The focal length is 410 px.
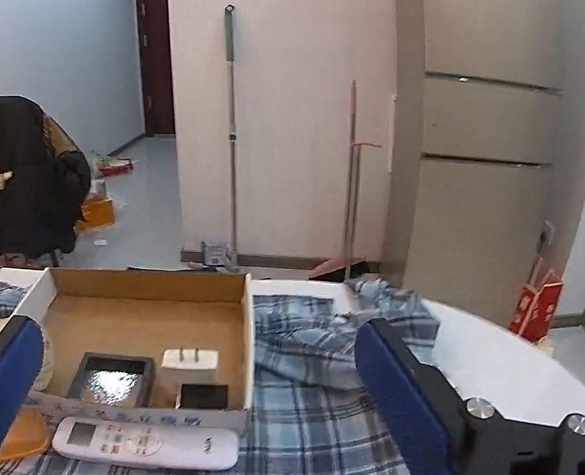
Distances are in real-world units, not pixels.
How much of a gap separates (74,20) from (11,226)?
2.251 metres

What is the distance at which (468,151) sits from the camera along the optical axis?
119.2cm

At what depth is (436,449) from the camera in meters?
0.071

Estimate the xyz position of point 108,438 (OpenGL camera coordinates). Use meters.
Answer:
(-0.132, -0.160, -0.267)

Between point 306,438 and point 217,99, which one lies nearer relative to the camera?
point 306,438

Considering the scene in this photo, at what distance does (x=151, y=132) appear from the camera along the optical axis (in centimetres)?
430.3

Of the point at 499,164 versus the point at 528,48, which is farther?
the point at 499,164

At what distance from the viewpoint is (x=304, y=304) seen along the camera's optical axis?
0.475 m

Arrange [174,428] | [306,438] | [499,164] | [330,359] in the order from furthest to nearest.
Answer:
[499,164], [330,359], [306,438], [174,428]

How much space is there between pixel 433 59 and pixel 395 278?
0.798 m

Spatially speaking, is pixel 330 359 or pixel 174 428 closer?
pixel 174 428

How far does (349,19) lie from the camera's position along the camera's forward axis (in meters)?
1.463

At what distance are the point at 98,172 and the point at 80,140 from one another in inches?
12.56

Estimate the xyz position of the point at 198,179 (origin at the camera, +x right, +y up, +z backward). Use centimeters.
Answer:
(-41.5, 25.9, -178.1)

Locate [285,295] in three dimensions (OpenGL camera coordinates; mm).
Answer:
(-7, -70, -494)

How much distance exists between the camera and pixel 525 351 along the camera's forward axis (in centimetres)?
40.8

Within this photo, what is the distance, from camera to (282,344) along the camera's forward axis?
40.1 cm

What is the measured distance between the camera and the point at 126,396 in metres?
0.316

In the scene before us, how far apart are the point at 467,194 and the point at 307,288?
0.944 metres

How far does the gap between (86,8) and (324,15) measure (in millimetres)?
2482

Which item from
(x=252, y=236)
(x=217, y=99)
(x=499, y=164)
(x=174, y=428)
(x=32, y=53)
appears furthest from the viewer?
(x=32, y=53)

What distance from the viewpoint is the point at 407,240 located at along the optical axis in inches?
54.34

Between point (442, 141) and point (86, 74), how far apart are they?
9.814 ft
